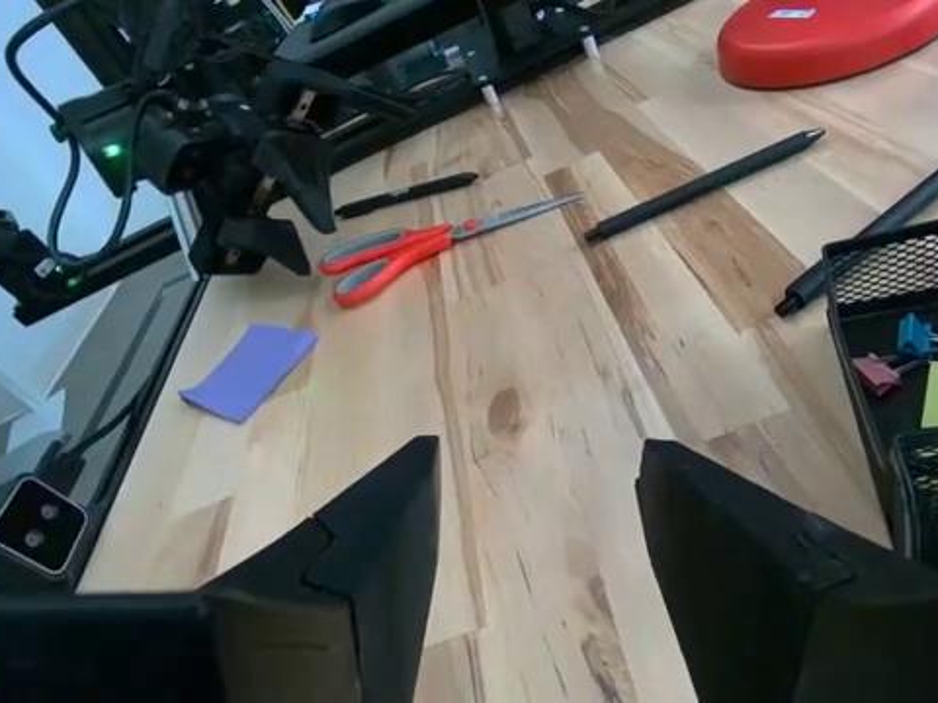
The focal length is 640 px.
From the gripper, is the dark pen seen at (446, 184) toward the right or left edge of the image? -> Left
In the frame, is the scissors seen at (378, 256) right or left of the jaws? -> Left
